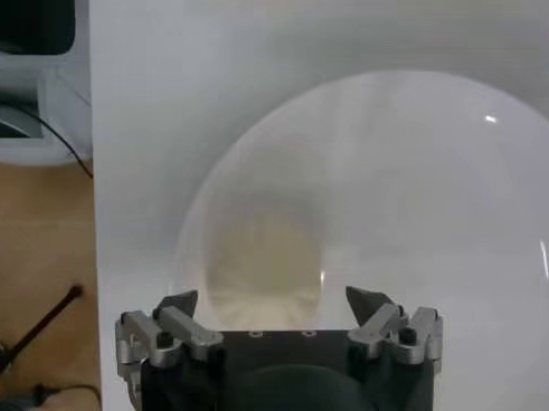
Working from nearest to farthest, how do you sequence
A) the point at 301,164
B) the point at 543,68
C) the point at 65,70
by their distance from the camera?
the point at 301,164, the point at 543,68, the point at 65,70

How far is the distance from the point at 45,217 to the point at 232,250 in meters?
0.921

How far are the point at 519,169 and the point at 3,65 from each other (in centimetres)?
88.6

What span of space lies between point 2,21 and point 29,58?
0.316ft

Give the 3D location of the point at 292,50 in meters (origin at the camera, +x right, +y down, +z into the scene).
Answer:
(0.012, -0.110, 0.265)

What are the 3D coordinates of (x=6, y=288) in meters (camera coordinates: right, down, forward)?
(-0.748, 0.232, 0.978)

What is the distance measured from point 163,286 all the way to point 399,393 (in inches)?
7.36

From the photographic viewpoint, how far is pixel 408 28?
26.8 cm

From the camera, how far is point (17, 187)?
95.4 centimetres

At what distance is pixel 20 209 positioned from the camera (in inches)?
37.74

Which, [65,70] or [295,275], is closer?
[295,275]

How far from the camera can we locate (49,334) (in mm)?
987

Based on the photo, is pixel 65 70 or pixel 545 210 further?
pixel 65 70

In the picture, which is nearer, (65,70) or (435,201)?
(435,201)

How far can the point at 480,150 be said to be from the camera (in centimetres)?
25.9

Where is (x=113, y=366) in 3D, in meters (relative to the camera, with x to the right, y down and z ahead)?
(-0.122, 0.122, 0.269)

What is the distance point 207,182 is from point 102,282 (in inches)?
4.49

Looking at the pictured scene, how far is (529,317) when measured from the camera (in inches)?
10.83

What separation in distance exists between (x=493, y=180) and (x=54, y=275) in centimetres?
105.9

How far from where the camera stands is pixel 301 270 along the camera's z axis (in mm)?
262

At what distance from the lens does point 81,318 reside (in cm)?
98.3

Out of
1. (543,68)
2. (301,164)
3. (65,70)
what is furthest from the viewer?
(65,70)

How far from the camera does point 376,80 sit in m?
0.239
